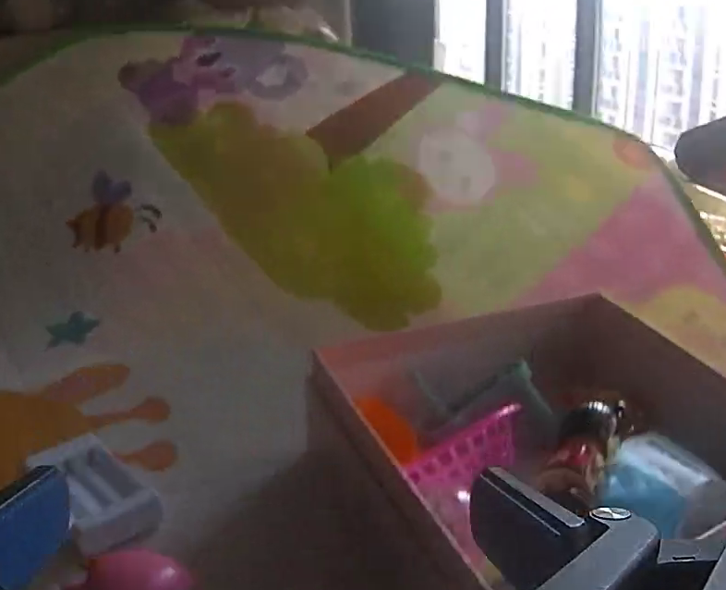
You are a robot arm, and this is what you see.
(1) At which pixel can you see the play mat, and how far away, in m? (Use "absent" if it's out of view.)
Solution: <173, 270>, 0.54 metres
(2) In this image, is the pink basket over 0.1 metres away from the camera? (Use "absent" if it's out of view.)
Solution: yes
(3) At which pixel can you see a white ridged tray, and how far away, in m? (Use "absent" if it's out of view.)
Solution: <113, 487>, 0.32 metres
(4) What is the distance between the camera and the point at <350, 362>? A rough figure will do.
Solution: The distance from the camera to the point at <350, 362> comes out to 0.36 metres.
